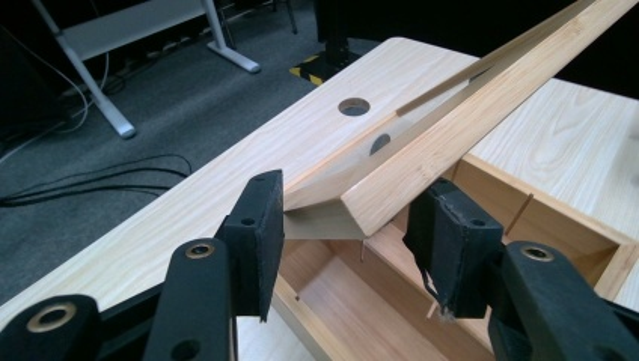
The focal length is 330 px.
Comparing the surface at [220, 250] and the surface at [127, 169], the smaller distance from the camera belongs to the surface at [220, 250].
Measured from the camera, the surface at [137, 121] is 1.6 meters away.
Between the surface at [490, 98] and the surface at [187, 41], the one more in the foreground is the surface at [490, 98].
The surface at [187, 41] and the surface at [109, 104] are 0.8 meters apart.
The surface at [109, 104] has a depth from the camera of 1.6 meters.
